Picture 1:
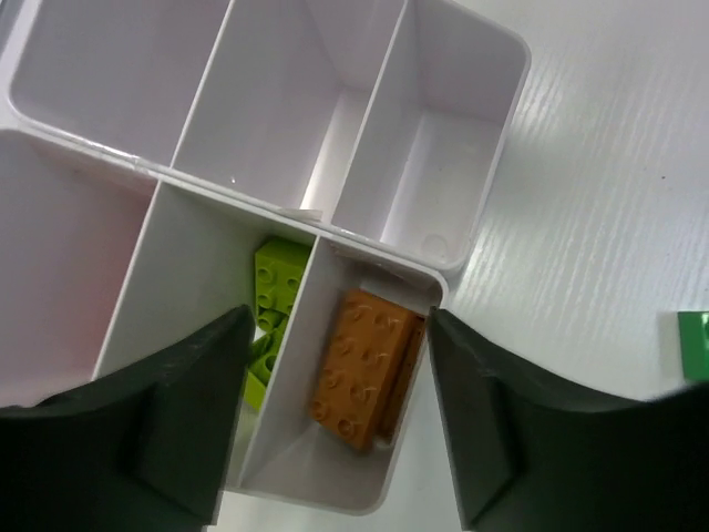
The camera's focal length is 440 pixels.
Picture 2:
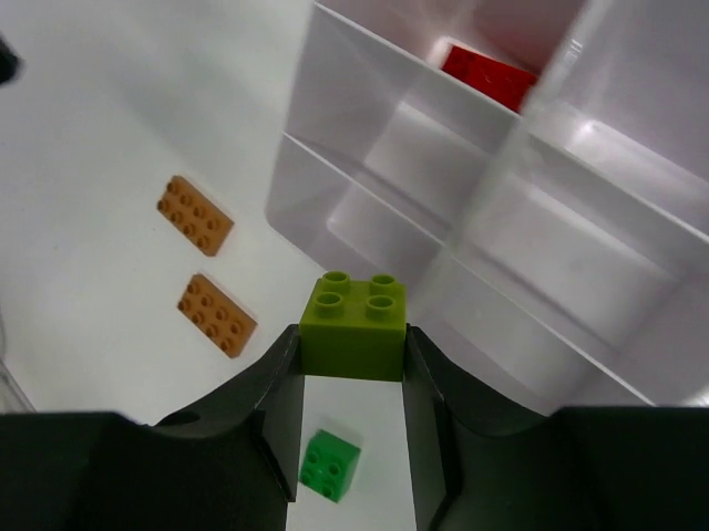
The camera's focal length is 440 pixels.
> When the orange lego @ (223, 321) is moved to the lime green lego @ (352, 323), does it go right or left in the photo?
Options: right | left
right
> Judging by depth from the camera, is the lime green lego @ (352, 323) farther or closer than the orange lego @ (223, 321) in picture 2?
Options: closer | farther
closer
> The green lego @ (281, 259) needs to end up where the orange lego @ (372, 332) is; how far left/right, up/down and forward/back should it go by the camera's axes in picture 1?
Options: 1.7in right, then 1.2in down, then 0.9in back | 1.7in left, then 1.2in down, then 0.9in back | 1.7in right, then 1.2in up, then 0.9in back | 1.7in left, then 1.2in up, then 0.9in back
1.7in right, then 1.2in down, then 0.9in back
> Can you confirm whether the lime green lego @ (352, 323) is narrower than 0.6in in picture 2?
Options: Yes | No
No
